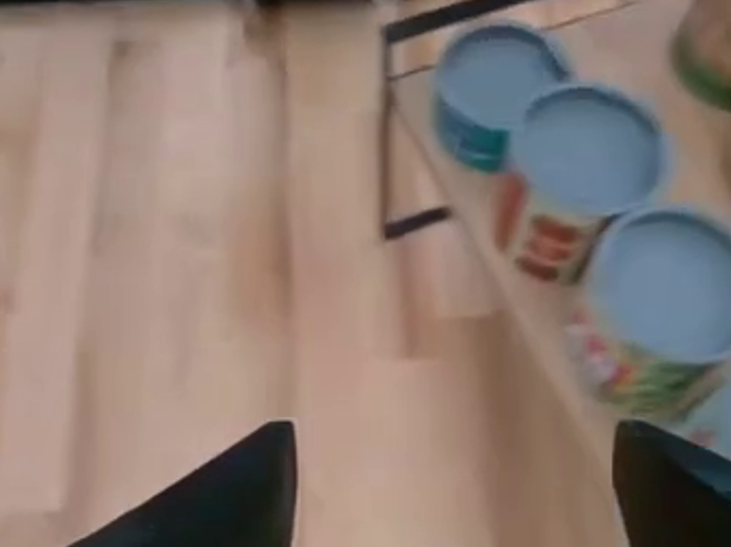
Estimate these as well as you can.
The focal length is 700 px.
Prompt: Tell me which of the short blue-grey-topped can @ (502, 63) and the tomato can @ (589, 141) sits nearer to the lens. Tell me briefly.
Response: the tomato can

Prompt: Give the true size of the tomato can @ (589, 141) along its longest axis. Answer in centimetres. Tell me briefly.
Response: 8.1 centimetres, roughly.

